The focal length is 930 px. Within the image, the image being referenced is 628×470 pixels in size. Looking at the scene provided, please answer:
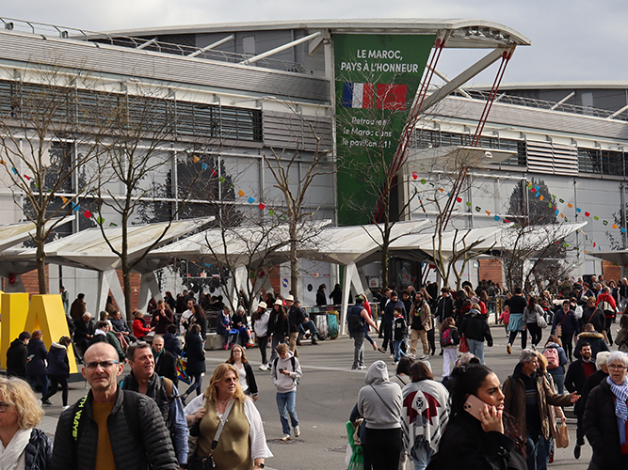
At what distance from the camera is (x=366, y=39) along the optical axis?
1641 inches

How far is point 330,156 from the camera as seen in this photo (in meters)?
43.9

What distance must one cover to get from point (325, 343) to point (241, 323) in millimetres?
2992

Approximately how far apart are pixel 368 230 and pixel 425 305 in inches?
553

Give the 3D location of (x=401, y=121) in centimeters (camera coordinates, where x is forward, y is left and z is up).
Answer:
(4020, -381, 494)

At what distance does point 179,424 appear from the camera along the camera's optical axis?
6.03 m

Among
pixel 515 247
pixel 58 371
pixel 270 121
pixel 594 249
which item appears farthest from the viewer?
pixel 594 249

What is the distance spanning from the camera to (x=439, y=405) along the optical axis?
779 cm

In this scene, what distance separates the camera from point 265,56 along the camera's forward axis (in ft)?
142

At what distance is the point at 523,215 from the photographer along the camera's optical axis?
4742cm

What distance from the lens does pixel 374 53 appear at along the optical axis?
136 feet

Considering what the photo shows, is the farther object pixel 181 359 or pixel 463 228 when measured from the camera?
pixel 463 228

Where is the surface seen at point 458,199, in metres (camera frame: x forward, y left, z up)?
(39.70, -6.21, 1.53)

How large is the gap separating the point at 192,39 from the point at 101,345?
4681 cm

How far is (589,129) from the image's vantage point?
54679 millimetres

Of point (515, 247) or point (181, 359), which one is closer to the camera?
point (181, 359)

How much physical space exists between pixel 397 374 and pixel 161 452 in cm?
458

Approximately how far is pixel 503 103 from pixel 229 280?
20.1 meters

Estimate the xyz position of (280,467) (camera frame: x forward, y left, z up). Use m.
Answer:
(10.60, 0.38, -2.65)

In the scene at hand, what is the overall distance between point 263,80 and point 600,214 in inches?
927

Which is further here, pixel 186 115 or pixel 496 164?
pixel 496 164

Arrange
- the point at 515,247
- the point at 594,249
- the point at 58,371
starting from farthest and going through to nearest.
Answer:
the point at 594,249, the point at 515,247, the point at 58,371

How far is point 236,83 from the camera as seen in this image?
42.2 m
